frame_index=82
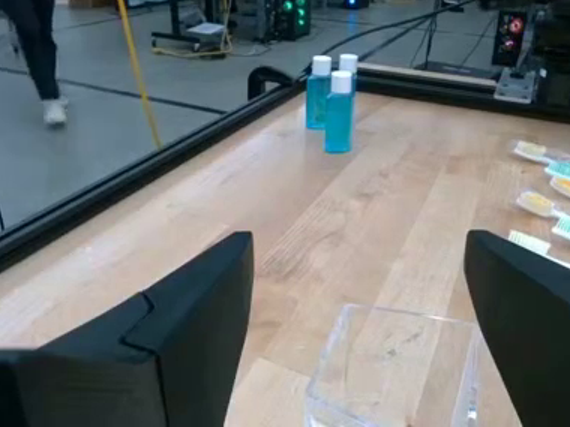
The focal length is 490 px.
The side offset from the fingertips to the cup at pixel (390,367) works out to 3.6 cm right.
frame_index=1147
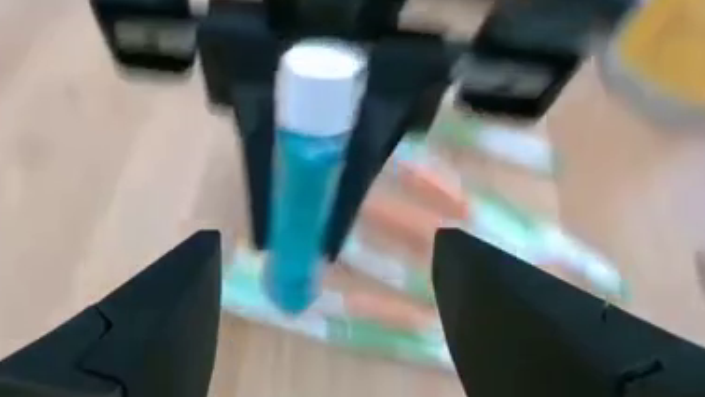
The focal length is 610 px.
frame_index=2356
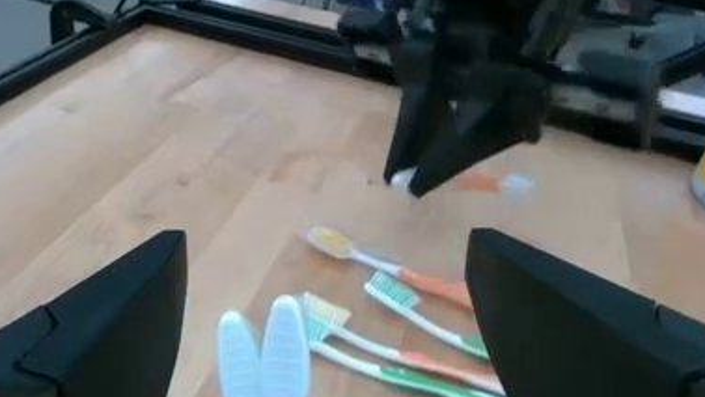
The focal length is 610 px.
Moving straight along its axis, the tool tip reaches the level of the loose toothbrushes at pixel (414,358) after 18.7 cm.
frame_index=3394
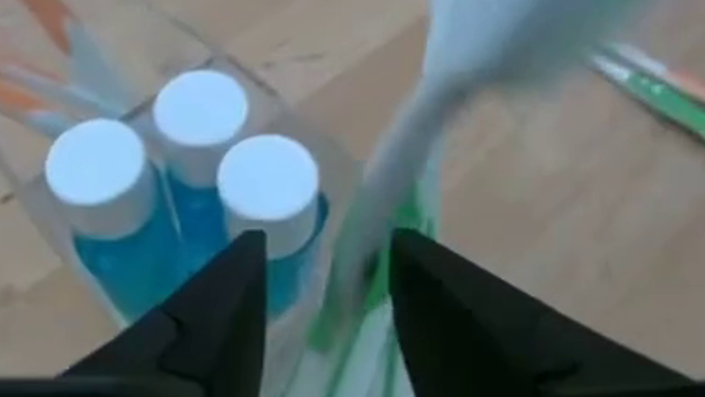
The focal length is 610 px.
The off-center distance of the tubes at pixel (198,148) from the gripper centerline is 2.5 cm left.
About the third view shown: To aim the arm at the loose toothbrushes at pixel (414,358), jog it 7.4 cm right and 17.9 cm down.
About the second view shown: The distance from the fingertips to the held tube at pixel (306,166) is 6.7 cm.
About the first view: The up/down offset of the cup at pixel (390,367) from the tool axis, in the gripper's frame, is 15.4 cm down.
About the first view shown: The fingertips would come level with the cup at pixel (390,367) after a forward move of 12.9 cm.
